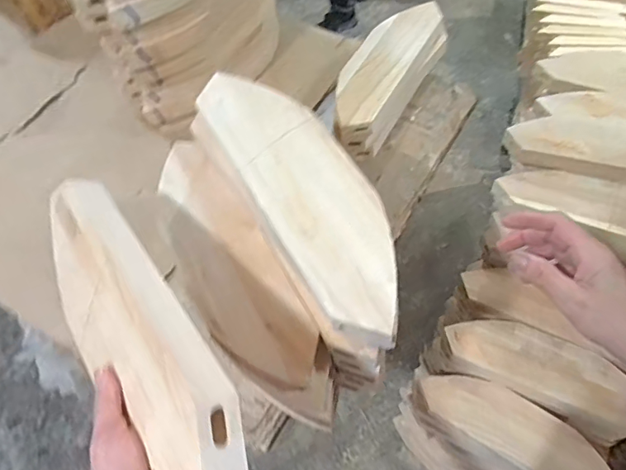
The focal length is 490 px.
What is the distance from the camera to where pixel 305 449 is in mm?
1199

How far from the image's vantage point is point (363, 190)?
1.432 feet

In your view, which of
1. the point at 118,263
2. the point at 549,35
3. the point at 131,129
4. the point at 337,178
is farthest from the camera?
the point at 549,35

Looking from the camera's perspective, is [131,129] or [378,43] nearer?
[378,43]

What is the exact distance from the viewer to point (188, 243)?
532 millimetres

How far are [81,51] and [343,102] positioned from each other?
0.572 metres

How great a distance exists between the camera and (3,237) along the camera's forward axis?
31.06 inches

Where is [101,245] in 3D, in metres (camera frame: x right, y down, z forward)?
(-0.166, 0.009, 0.408)

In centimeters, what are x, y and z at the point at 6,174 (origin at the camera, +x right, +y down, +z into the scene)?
(-50.3, -10.0, 86.3)

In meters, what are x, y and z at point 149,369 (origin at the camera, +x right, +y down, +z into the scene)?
(-0.109, 0.091, 0.342)

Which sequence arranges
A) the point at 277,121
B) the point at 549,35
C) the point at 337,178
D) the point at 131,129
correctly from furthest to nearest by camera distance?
the point at 549,35 > the point at 131,129 > the point at 277,121 > the point at 337,178

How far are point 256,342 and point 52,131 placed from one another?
2.132 ft

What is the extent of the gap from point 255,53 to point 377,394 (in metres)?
0.859

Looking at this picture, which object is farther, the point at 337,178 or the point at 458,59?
the point at 458,59

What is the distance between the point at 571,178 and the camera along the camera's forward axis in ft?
2.338

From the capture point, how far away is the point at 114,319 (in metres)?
0.384

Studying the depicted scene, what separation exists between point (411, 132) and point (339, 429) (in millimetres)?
758

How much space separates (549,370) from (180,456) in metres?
0.609

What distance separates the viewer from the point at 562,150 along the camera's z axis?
70.1 cm

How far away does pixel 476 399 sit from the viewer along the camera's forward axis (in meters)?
0.733

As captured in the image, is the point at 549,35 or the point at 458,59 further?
the point at 458,59

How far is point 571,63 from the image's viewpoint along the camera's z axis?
2.583 ft

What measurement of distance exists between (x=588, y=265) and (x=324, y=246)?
207mm
